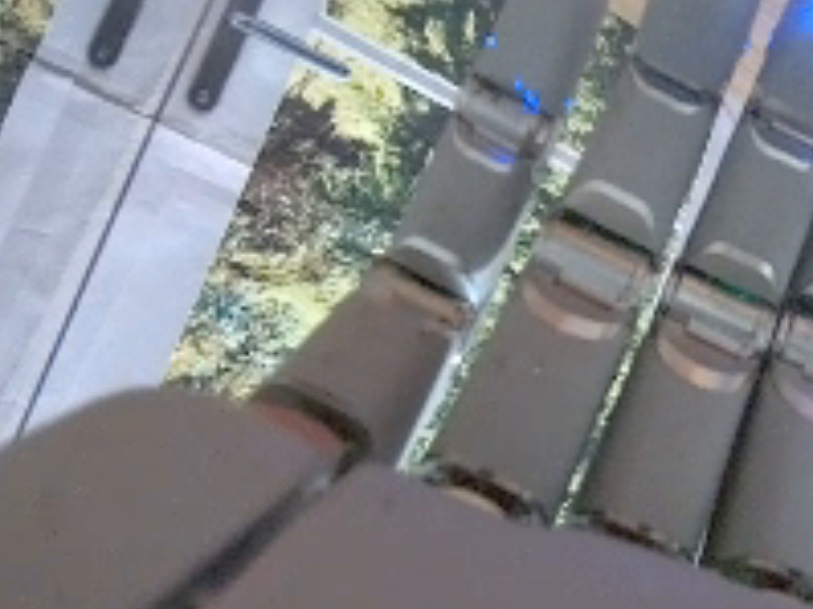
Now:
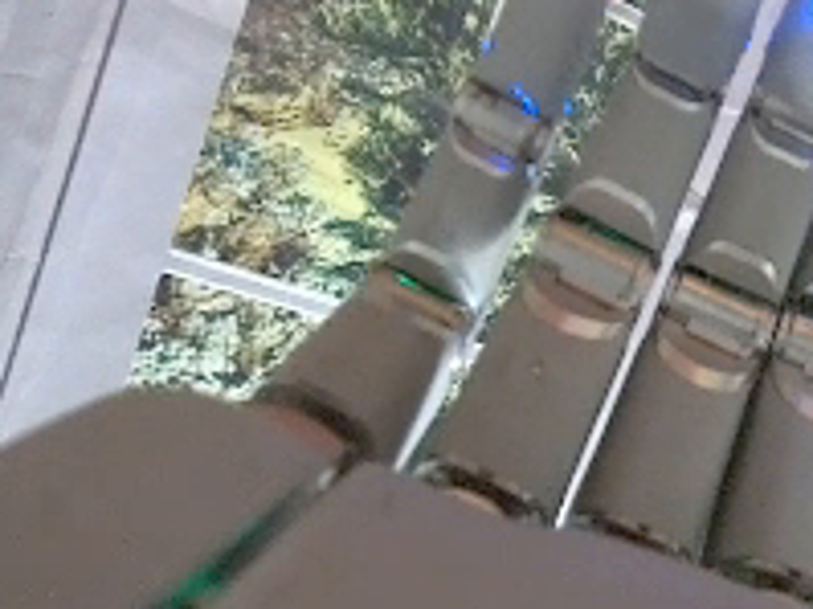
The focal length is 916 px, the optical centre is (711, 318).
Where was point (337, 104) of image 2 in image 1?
[329, 263]
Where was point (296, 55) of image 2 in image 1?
[294, 216]
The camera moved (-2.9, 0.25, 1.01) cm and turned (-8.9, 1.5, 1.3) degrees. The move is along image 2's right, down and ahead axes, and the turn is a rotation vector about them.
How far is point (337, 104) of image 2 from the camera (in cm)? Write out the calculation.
Same point in image 1: (329, 263)
Lens distortion: small, but non-square pixels can throw off triangulation
Estimated depth ≈ 46.3 cm
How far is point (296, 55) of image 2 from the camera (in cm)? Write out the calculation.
Same point in image 1: (294, 216)
Lens distortion: small, but non-square pixels can throw off triangulation
Estimated depth ≈ 45.1 cm
